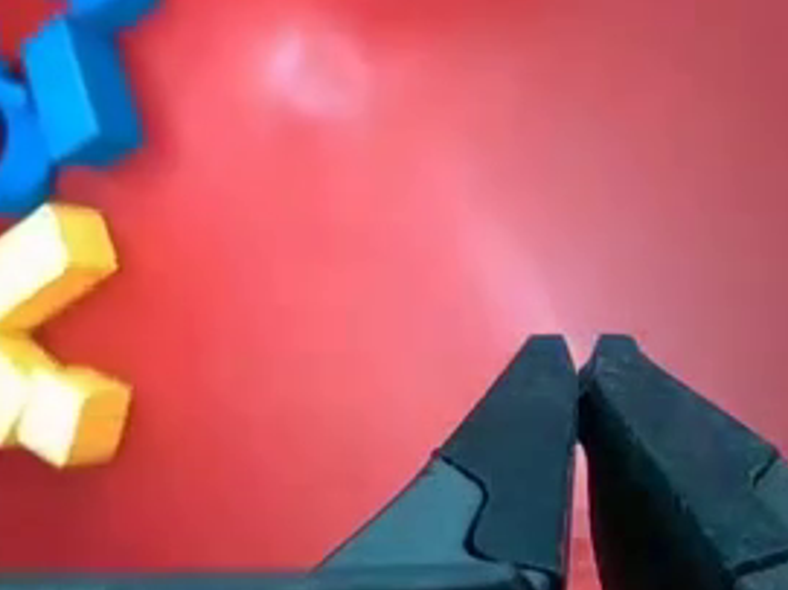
Query: how long is the small blue block seen at (79,91)
Result: about 1.9 in
Query: the small blue block seen at (79,91) how wide
Result: about 1.1 in
Query: Estimate how far the small blue block seen at (79,91) lies from the yellow block seen at (47,263) in the physical scene.
Result: about 2.0 in
